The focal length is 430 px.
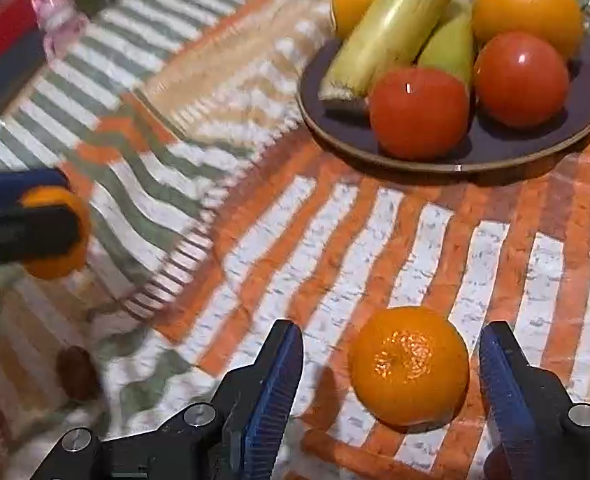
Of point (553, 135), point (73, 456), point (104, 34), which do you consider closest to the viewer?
point (73, 456)

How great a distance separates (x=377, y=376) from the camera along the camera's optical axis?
11.7cm

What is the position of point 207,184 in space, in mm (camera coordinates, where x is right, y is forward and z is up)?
(-49, 233, 30)

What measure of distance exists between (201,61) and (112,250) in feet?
0.63

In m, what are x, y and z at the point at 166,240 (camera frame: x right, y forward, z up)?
(-0.067, 0.218, 0.000)

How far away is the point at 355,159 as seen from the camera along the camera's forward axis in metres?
0.22

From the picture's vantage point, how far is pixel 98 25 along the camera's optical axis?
14.70 inches

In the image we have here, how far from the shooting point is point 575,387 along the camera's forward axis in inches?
4.43

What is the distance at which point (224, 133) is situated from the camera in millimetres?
269

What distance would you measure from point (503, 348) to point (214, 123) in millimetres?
243

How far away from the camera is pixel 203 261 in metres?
0.20

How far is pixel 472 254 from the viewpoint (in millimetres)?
155

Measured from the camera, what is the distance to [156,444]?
74mm

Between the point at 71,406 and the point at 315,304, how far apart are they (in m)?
0.12

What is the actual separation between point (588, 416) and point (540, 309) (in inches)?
3.00

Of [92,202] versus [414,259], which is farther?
[92,202]

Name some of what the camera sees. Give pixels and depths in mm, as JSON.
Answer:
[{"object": "plate", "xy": [589, 107], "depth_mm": 177}]

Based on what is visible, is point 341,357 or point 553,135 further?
point 553,135
